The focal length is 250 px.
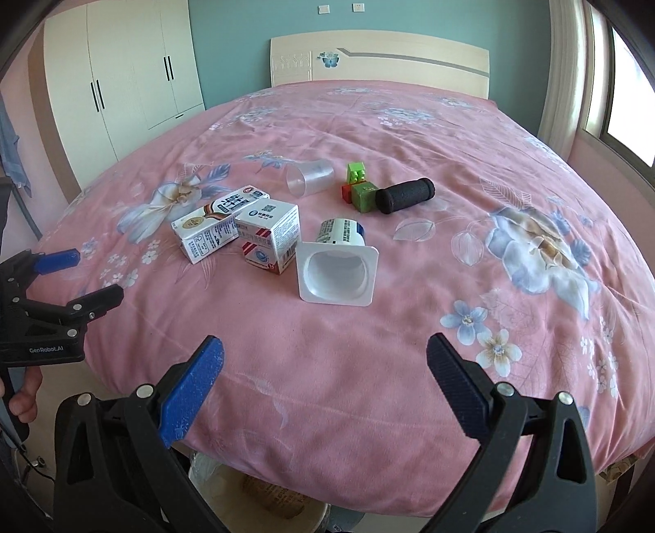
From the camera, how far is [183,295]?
22.2 cm

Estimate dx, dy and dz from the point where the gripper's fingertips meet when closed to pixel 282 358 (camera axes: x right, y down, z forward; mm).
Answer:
(-33, 31, 50)

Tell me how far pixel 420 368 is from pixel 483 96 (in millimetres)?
2164

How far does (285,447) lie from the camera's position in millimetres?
145

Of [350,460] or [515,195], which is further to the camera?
[515,195]

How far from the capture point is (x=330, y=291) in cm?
22.2

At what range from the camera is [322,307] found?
0.703 feet

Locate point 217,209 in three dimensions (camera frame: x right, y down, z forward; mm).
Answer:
(-129, -71, 275)

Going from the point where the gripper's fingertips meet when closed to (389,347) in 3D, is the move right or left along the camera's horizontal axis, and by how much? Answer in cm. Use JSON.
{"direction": "right", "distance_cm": 4.8}

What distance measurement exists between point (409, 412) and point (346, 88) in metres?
1.638

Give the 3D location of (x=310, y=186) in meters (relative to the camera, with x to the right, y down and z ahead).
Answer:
(-0.020, -0.111, 0.328)

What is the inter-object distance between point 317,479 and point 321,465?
18 millimetres

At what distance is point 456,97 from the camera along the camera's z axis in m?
1.179

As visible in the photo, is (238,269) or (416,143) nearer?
(238,269)

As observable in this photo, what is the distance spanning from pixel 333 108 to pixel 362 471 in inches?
39.14

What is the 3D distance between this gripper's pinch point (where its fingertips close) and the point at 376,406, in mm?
71

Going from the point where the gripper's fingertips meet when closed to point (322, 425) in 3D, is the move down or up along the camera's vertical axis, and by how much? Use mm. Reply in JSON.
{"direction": "down", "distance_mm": 71}

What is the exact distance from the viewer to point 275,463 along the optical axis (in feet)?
0.487

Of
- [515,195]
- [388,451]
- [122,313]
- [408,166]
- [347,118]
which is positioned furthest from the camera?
[347,118]

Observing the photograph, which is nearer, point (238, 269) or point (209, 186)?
point (238, 269)

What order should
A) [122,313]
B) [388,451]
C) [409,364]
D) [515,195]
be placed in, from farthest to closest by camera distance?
[515,195] > [122,313] > [409,364] > [388,451]

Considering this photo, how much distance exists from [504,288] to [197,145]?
2.573ft

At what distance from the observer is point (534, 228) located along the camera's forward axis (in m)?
0.265

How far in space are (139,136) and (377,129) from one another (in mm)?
2029

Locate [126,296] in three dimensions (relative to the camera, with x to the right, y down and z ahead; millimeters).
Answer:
(-233, 33, 225)

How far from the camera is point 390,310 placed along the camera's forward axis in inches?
8.09

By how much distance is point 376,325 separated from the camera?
19.6 cm
